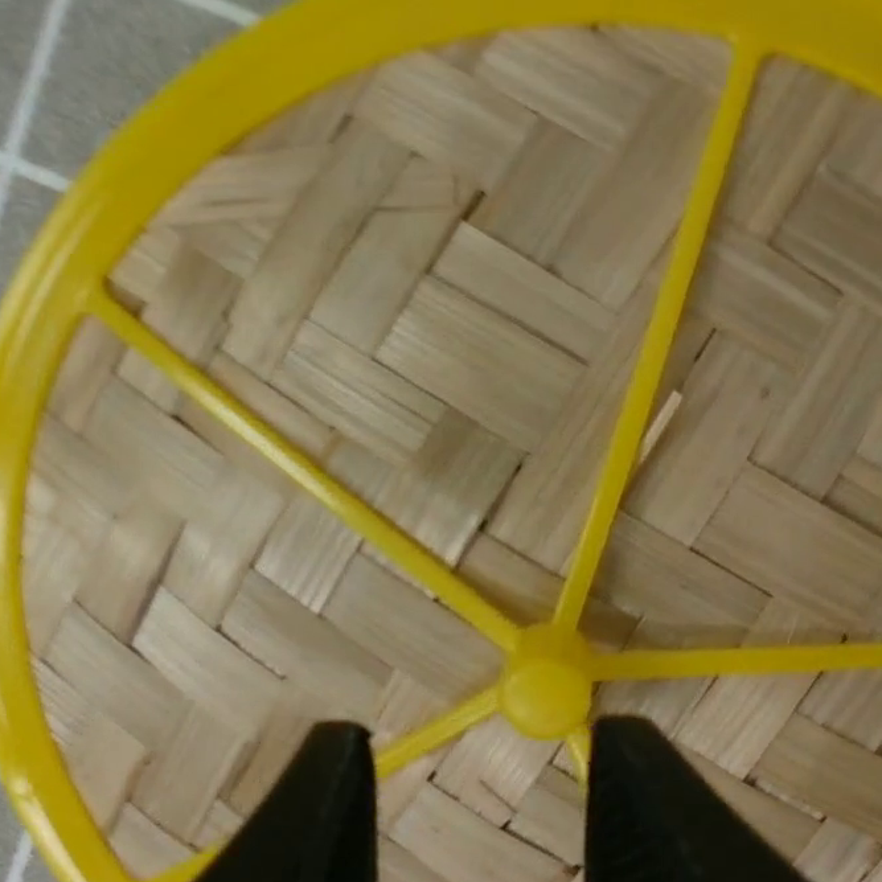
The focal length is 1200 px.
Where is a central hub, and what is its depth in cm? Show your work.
Pixel: (546, 682)
Edge pixels: (546, 632), (546, 738)
Apparent size = 738 - 632 = 106 px
True size ≈ 1.7 cm
Distance = focal length × true size / apparent size = 1200 × 1.7 / 106 = 19.2 cm
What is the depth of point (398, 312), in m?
0.193
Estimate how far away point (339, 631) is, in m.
0.208
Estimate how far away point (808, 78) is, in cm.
18.5
